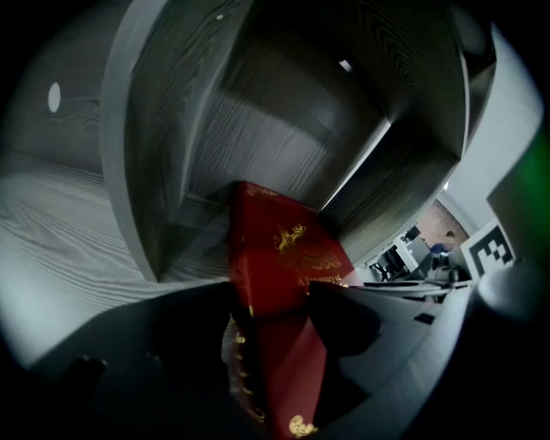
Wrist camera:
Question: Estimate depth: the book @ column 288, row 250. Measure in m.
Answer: 0.124

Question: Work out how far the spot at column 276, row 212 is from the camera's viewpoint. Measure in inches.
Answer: 6.6

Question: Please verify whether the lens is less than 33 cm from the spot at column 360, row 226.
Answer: yep

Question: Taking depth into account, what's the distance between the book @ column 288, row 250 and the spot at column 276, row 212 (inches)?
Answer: 2.3

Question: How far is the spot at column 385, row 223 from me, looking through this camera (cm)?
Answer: 15.0

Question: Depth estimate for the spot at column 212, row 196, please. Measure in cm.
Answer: 18.6

